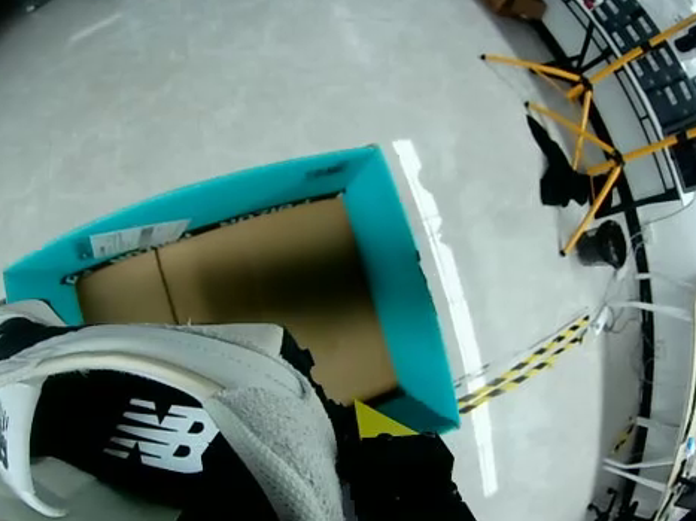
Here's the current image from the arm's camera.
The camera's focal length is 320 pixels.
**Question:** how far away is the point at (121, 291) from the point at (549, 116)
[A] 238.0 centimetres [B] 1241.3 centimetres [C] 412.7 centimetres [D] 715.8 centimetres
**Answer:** A

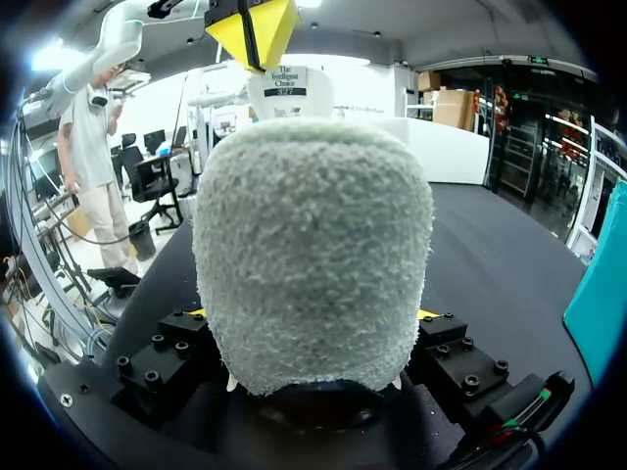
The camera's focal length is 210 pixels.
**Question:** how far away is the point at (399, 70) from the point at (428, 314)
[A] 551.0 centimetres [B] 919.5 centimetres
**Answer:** A

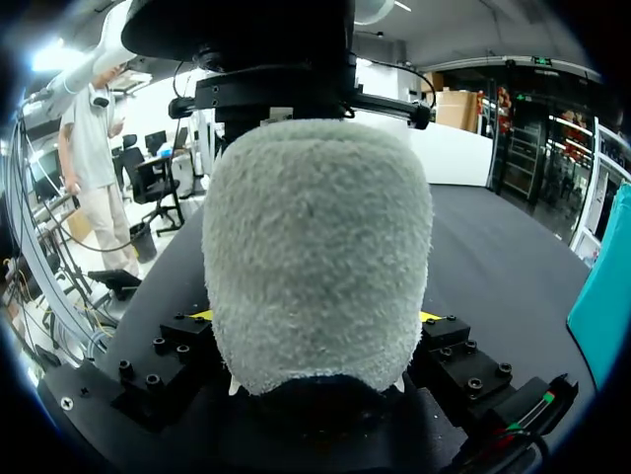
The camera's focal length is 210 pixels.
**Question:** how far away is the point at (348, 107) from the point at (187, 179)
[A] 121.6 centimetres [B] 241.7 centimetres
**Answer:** B

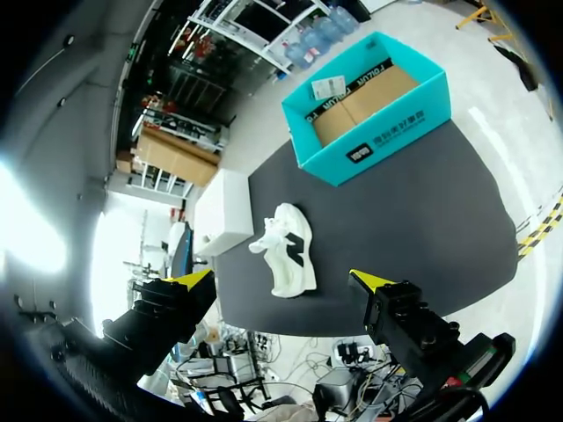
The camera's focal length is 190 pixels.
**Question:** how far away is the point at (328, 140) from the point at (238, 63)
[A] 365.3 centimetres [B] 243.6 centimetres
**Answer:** A

